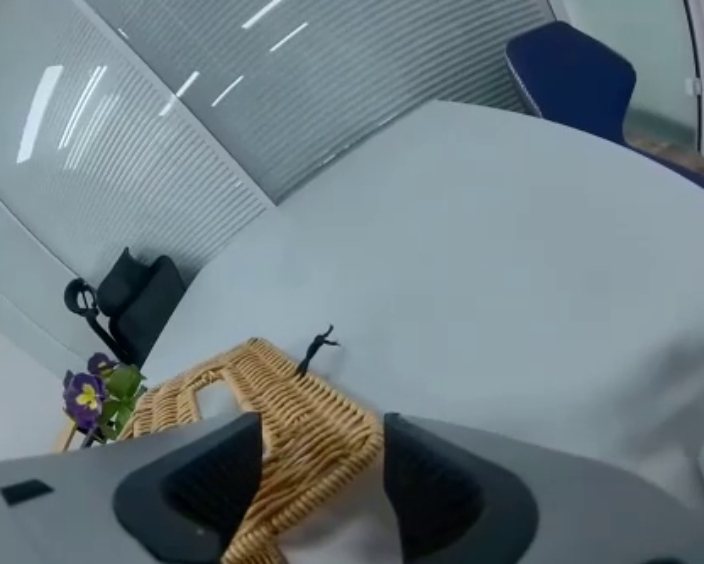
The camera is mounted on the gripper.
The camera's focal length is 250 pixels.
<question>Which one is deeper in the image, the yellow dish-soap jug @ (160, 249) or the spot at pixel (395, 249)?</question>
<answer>no yellow dish-soap jug visible</answer>
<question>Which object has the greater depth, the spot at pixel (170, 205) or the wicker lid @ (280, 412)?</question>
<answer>spot at pixel (170, 205)</answer>
